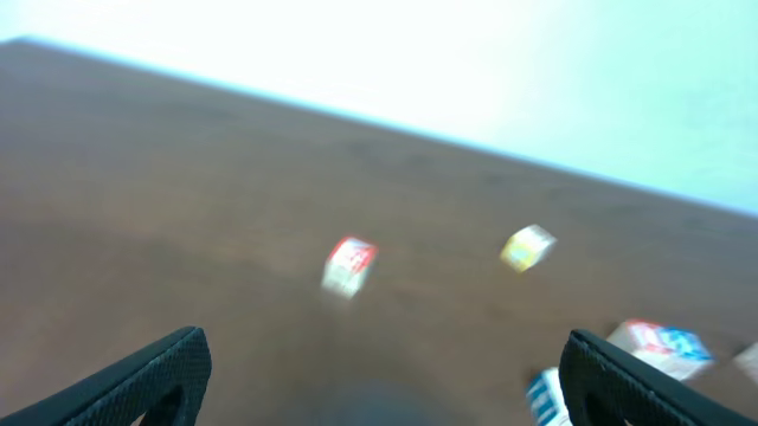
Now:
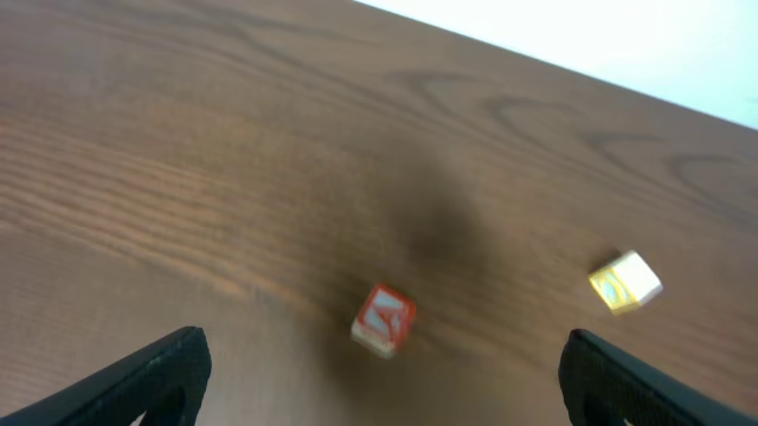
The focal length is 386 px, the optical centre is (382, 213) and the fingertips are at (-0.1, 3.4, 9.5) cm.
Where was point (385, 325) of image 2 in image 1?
[349, 262]
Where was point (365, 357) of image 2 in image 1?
[333, 301]
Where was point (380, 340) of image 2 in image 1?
[346, 275]
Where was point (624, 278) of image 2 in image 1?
[527, 240]
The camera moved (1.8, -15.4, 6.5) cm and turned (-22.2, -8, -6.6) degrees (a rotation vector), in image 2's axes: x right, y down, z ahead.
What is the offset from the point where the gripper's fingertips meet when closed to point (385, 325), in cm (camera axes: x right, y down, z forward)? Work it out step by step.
Same point in image 1: (349, 262)
Lens distortion: small
With the camera's turn undone = (349, 262) rotated by (22.2, 8, 6.6) degrees = (407, 109)
Parallax in y = 109 − 325 = -216 px
Pixels from centre = 109 − 213 = -104 px
Depth = (focal length × move down − pixels from centre × move ahead) ÷ parallax = (386 × (-15.4) − (-104) × 6.5) ÷ (-216) = (-5944.4 − (-676)) ÷ (-216) = -5268.4 ÷ (-216) = 24.4 cm
Right of the camera = (x − centre x) × depth ÷ focal length = (385 − 382) × 24.4 ÷ 386 = 0.2 cm
Down from the camera = (y − centre y) × depth ÷ focal length = (325 − 213) × 24.4 ÷ 386 = 7.1 cm
From the fingertips = (right, down, depth) − fingertips = (0.2, 7.1, 24.4) − (-0.1, 3.4, 9.5) = (0.3, 3.7, 14.9) cm
Between the fingers? no
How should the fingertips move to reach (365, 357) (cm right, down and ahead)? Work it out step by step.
Same point in image 1: (333, 301)
Lens distortion: small
With the camera's turn undone = (333, 301) rotated by (22.2, 8, 6.6) degrees = (387, 146)
Parallax in y = 146 − 357 = -211 px
Pixels from centre = 146 − 213 = -67 px
Depth = (focal length × move down − pixels from centre × move ahead) ÷ parallax = (386 × (-15.4) − (-67) × 6.5) ÷ (-211) = (-5944.4 − (-435.5)) ÷ (-211) = -5508.9 ÷ (-211) = 26.1 cm
Right of the camera = (x − centre x) × depth ÷ focal length = (365 − 382) × 26.1 ÷ 386 = -1.1 cm
Down from the camera = (y − centre y) × depth ÷ focal length = (357 − 213) × 26.1 ÷ 386 = 9.7 cm
From the fingertips = (right, down, depth) − fingertips = (-1.1, 9.7, 26.1) − (-0.1, 3.4, 9.5) = (-1.0, 6.3, 16.6) cm
Between the fingers? no
